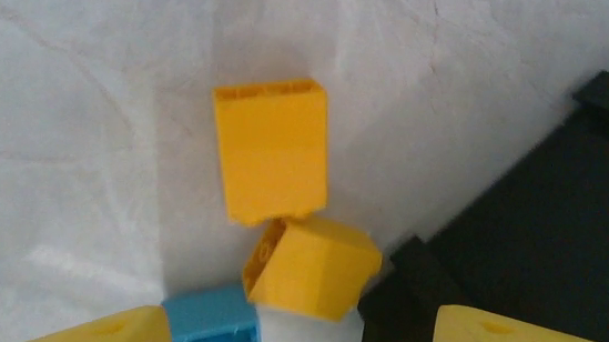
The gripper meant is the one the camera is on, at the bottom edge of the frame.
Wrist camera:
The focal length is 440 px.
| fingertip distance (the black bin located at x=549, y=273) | 8.7cm |
